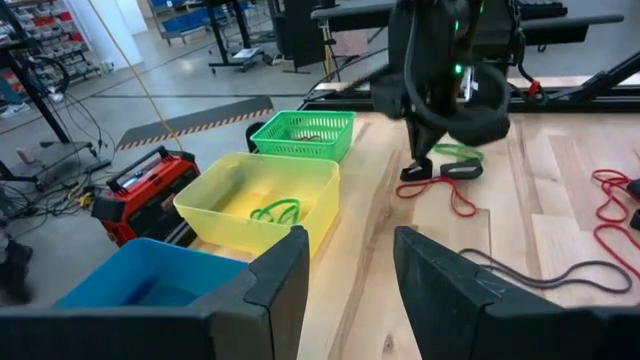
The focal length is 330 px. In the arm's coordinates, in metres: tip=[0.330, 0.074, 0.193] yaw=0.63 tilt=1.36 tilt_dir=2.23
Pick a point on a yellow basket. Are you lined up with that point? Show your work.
Yellow basket: at (250, 180)
Going straight down, the gripper lands: below the image
Error right in the image ≈ -0.146 m
Error up in the image ≈ 0.336 m
Image right, in the arm's axes = (cos(yaw), sin(yaw)) = (cos(0.63), sin(0.63)) = (0.808, 0.589)
Image up, in the arm's axes = (-sin(yaw), cos(yaw)) = (-0.589, 0.808)
Move = error right × image right + error up × image up = -0.146 × (0.808, 0.589) + 0.336 × (-0.589, 0.808) = (-0.316, 0.185) m
Goal = tip + move = (0.330, 0.074) + (-0.316, 0.185) = (0.014, 0.259) m
Distance to move = √((-0.316)² + 0.185²) = 0.366 m
Lined up (within 0.02 m)? 0.366 ≥ 0.02, so no
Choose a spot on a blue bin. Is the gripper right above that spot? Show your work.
Blue bin: at (156, 274)
Going straight down, the gripper lands: below the image
Error right in the image ≈ -0.227 m
Error up in the image ≈ 0.171 m
Image right, in the arm's axes = (cos(yaw), sin(yaw)) = (cos(0.63), sin(0.63)) = (0.808, 0.589)
Image up, in the arm's axes = (-sin(yaw), cos(yaw)) = (-0.589, 0.808)
Move = error right × image right + error up × image up = -0.227 × (0.808, 0.589) + 0.171 × (-0.589, 0.808) = (-0.284, 0.004) m
Goal = tip + move = (0.330, 0.074) + (-0.284, 0.004) = (0.046, 0.078) m
Distance to move = √((-0.284)² + 0.004²) = 0.284 m
Lined up (within 0.02 m)? 0.284 ≥ 0.02, so no
